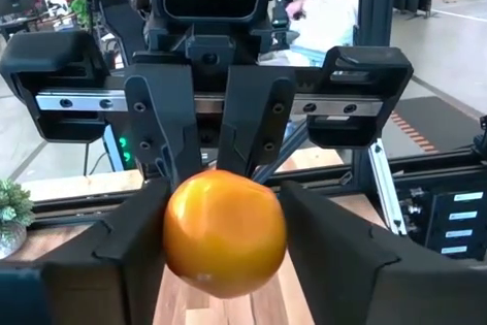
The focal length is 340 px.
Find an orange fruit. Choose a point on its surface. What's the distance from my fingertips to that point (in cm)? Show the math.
Where the fingertips would meet: pixel (227, 200), depth ≈ 11.0 cm
Orange fruit: pixel (224, 232), depth ≈ 7.8 cm
Forward = object depth - fingertip depth = 7.8 - 11.0 = -3.2 cm
Right of the fingertips ≈ -0.3 cm
Down from the fingertips ≈ 0.2 cm
Total distance = √(forward² + right² + down²) = √((-3.2)² + (-0.3)² + 0.2²) = 3.2 cm
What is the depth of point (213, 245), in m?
0.078
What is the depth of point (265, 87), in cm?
14.1
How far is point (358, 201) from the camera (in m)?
0.595
